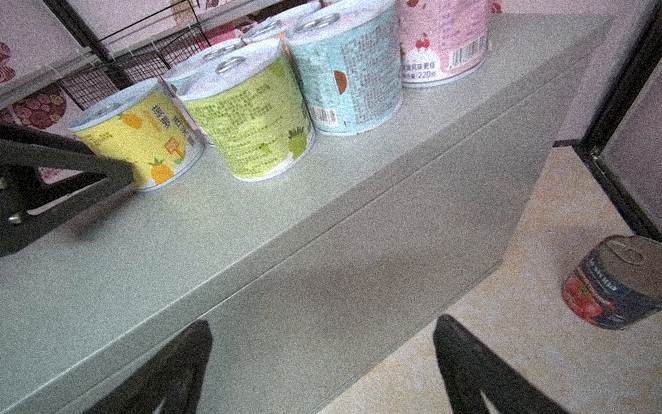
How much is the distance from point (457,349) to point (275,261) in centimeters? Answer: 9.4
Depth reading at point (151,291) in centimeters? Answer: 12.8
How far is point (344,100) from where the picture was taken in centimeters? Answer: 15.1
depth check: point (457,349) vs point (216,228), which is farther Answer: point (216,228)
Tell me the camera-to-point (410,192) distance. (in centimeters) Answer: 16.4
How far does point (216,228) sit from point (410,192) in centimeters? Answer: 13.2
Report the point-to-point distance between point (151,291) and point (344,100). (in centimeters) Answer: 15.5
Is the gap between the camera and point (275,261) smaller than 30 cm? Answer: yes
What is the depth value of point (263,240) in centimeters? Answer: 12.8
